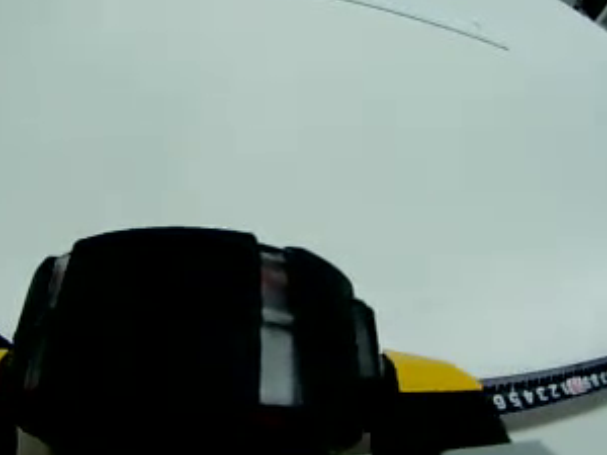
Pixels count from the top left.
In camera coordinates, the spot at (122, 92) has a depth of 8.1 in.
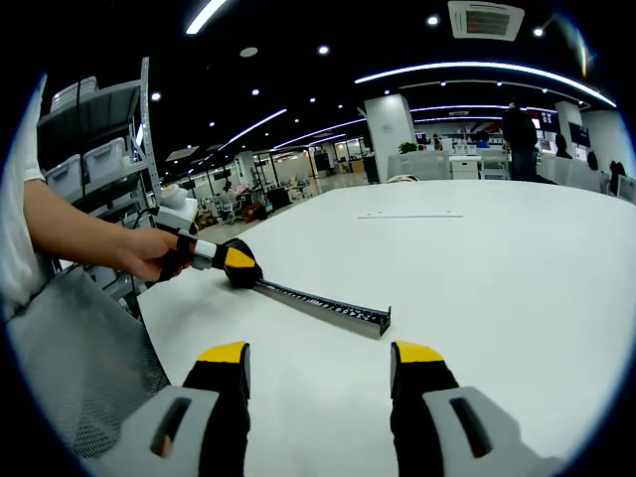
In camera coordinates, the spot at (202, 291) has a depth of 15.3 in.
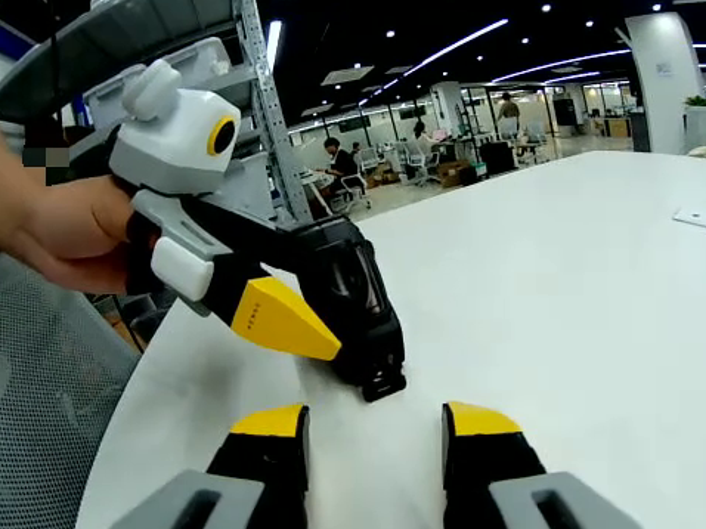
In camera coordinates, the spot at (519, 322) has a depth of 6.8 in.
